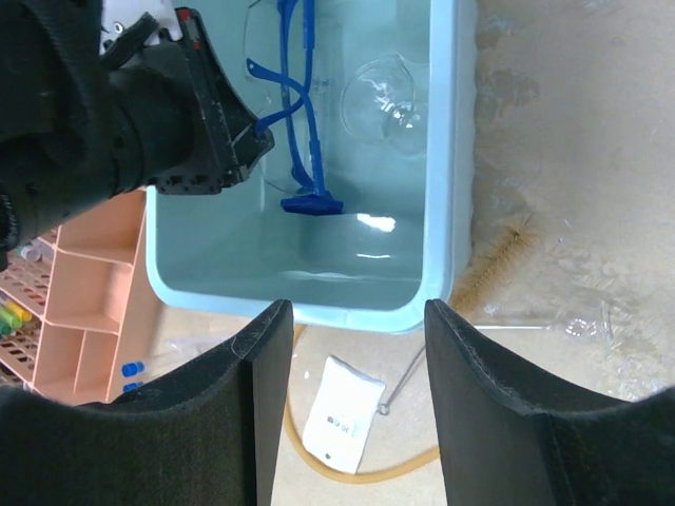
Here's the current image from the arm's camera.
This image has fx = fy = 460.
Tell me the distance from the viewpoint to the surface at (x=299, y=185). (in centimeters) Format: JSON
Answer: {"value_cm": 41.0}
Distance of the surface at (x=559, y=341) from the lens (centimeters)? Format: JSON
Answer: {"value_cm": 31.9}
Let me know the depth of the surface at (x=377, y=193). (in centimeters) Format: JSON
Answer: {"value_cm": 38.9}
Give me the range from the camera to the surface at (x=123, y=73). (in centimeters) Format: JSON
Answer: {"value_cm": 22.9}
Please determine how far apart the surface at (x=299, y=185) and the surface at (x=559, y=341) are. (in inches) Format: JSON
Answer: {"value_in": 9.7}
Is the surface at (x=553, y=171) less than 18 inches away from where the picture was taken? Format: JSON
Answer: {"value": true}
